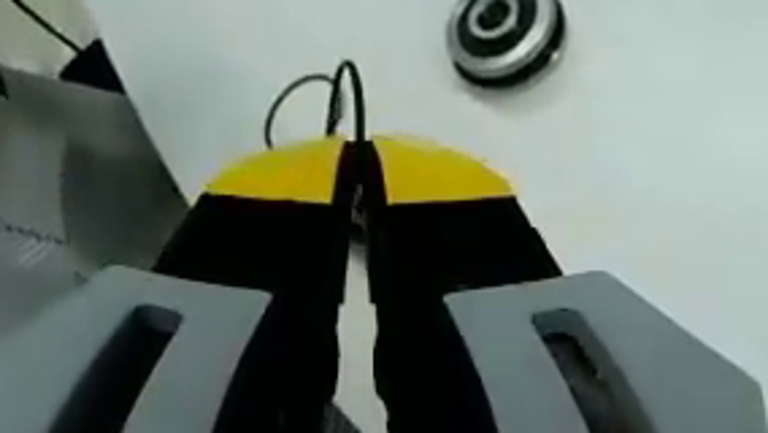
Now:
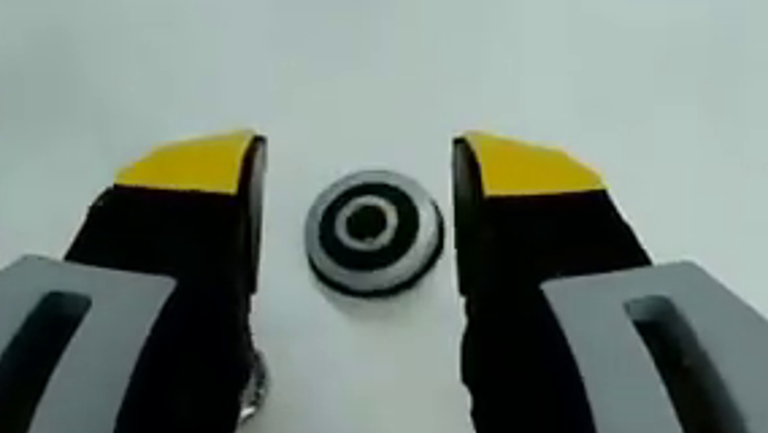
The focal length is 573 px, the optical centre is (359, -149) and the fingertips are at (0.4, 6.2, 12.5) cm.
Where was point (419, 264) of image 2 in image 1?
[542, 44]
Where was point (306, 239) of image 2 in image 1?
[448, 44]
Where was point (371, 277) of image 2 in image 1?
[504, 60]
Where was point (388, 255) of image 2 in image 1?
[514, 38]
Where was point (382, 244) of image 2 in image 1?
[509, 29]
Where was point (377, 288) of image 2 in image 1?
[510, 71]
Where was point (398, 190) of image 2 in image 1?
out of view
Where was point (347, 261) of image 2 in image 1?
[482, 50]
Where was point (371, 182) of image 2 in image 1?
out of view
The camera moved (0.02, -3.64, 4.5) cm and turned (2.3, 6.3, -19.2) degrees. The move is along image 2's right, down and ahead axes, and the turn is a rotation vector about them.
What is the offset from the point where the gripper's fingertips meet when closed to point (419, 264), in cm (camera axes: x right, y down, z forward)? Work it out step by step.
Same point in image 1: (542, 44)
Lens distortion: too large to triangulate
Depth by eye ≈ 13.4 cm
Right of the camera ≈ 1.8 cm
Down from the camera ≈ 12.0 cm
Offset = (right, down, depth) − fingertips = (1.8, 12.0, 13.4) − (0.4, 6.2, 12.5) = (1.4, 5.8, 0.9) cm
Between the fingers? no
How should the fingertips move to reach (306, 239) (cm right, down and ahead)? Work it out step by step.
Same point in image 1: (448, 44)
Lens distortion: too large to triangulate
Depth by eye ≈ 14.7 cm
Right of the camera ≈ -1.6 cm
Down from the camera ≈ 12.0 cm
Offset = (right, down, depth) − fingertips = (-1.6, 12.0, 14.7) − (0.4, 6.2, 12.5) = (-2.0, 5.8, 2.2) cm
Between the fingers? no
